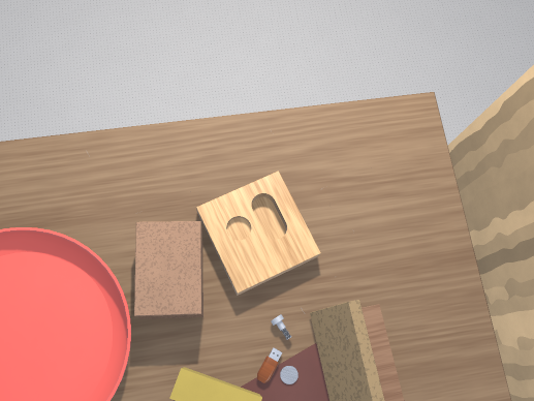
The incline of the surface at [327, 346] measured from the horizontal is 66°.
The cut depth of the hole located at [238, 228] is 7 mm.
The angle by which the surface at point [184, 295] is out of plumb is 90°.
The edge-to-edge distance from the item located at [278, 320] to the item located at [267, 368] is 15 mm.
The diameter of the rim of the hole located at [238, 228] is 30 mm.
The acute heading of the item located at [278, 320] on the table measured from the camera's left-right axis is 56°.
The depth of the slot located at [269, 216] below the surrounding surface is 15 mm.
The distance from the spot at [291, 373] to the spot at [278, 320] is 64 mm.
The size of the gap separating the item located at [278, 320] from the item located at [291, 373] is 30 mm.
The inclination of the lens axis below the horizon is 72°.
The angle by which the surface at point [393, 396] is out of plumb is 90°.
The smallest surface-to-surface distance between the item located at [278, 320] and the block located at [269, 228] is 43 mm.
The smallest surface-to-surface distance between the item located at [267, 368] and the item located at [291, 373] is 7 mm.
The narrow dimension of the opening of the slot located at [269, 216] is 30 mm.
